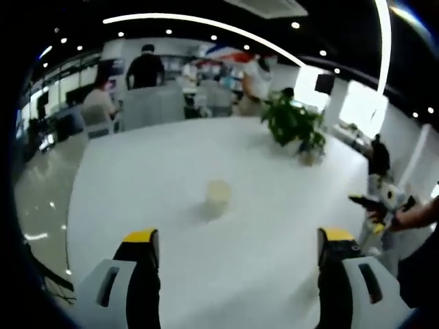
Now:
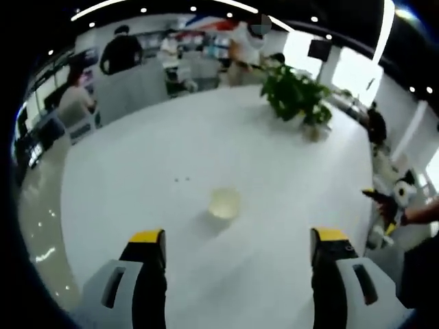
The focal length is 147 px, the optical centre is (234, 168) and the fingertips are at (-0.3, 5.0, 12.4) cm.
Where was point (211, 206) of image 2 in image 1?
[206, 200]
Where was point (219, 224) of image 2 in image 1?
[212, 217]
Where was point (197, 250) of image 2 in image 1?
[190, 235]
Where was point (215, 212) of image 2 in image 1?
[209, 205]
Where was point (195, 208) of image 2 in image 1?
[193, 204]
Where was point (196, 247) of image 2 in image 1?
[190, 232]
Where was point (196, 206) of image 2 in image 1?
[194, 203]
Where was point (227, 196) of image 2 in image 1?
[220, 190]
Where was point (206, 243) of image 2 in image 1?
[198, 230]
